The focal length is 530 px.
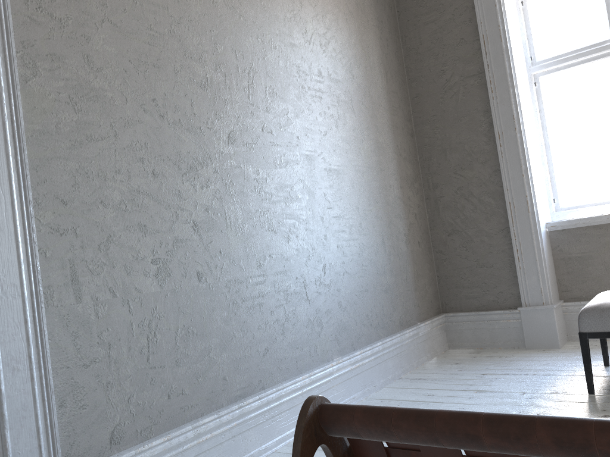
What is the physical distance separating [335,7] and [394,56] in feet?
2.68

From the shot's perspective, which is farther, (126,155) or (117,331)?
(126,155)

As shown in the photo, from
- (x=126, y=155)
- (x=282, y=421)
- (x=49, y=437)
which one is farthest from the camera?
(x=282, y=421)

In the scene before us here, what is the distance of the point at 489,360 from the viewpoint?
12.1ft

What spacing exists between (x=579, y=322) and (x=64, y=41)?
266 centimetres

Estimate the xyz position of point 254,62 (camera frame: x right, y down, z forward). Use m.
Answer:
(-0.39, -0.89, 2.83)

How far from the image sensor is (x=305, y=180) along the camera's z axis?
3050 millimetres

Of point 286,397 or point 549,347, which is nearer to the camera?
point 286,397

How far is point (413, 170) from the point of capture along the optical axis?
4.26 meters

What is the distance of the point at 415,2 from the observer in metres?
4.33

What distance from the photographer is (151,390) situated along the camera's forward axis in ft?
6.70

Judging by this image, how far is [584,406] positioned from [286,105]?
86.4 inches

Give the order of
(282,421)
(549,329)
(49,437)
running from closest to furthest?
(49,437)
(282,421)
(549,329)

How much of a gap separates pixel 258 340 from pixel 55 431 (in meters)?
1.02

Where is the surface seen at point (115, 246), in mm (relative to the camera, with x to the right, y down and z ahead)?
(-807, 69, 2009)

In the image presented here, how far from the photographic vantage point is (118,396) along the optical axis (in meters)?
1.93

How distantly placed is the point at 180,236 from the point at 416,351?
2.19 metres

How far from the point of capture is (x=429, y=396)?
3.04 metres

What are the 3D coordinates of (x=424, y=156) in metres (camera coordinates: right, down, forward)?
(0.79, -0.59, 4.33)

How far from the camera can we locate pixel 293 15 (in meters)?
3.19

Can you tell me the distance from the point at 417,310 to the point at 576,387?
133 centimetres

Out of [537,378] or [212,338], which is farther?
[537,378]

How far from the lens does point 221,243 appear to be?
245 cm
